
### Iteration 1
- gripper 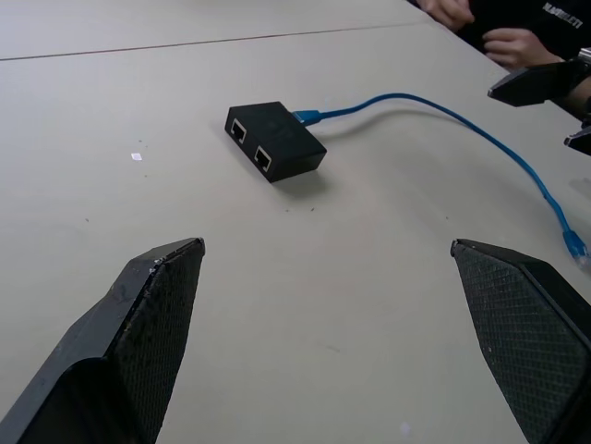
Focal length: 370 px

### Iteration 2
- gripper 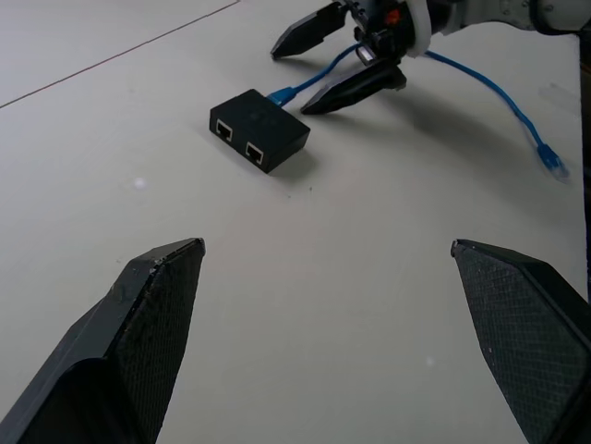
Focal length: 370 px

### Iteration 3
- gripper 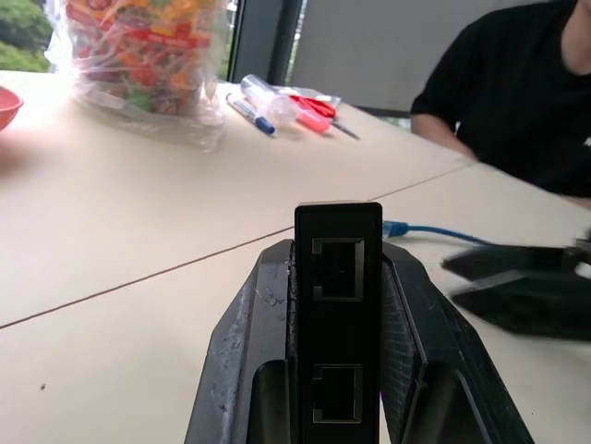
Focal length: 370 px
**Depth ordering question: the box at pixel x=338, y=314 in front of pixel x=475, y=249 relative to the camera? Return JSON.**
{"answer": true}

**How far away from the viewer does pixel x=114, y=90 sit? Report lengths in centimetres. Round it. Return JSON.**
{"answer_cm": 35}

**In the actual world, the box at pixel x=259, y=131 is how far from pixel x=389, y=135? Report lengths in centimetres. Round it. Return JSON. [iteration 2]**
{"answer_cm": 12}

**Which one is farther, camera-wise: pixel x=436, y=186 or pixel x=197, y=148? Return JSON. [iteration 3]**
{"answer": "pixel x=436, y=186"}

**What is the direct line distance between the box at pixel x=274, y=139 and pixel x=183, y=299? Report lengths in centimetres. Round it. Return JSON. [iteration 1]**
{"answer_cm": 17}

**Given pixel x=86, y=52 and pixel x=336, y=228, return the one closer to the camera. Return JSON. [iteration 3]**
{"answer": "pixel x=336, y=228"}

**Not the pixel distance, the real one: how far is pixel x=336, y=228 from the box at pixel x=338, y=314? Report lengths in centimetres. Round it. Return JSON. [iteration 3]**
{"answer_cm": 2}

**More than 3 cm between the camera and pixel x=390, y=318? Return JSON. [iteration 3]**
{"answer": true}

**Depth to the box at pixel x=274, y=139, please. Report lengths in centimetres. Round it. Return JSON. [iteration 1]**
{"answer_cm": 24}

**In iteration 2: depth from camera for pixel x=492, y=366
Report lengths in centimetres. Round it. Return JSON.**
{"answer_cm": 8}

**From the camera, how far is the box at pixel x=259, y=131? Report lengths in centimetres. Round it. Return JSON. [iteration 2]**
{"answer_cm": 24}

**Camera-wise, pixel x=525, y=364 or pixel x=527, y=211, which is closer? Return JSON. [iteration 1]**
{"answer": "pixel x=525, y=364"}

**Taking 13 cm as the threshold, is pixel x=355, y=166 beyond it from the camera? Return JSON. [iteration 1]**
{"answer": true}

